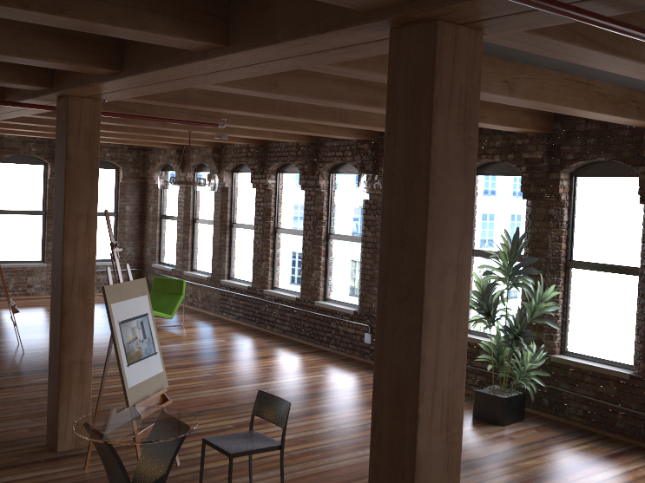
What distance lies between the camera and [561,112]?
250 inches

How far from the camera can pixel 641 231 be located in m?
7.70

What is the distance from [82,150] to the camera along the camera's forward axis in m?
6.73

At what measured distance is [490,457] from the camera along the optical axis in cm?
704

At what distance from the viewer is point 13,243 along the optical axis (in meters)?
15.5

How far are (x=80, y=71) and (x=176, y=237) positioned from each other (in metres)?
10.4

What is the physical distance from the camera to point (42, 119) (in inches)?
425

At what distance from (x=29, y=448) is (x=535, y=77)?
17.4ft

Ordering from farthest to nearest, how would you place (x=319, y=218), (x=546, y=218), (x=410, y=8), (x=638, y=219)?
(x=319, y=218), (x=546, y=218), (x=638, y=219), (x=410, y=8)

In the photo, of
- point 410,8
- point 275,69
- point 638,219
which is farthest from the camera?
point 638,219

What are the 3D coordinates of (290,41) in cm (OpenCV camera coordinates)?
(-16, -98, 375)

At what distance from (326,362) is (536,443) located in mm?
3906

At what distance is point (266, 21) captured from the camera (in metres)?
3.89

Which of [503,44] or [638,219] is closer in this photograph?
[503,44]

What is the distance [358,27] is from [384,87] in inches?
137

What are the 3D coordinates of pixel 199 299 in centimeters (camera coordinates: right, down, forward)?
(-236, 111, 1491)

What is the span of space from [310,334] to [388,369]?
870 centimetres

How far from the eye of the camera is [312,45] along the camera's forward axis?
12.5 ft

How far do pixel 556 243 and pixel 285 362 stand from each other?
4.19 meters

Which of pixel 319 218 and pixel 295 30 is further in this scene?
pixel 319 218

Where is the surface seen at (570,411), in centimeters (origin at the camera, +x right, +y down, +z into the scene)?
(266, 182, 817)

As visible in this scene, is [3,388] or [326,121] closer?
[326,121]

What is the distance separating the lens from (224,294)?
14.1 metres
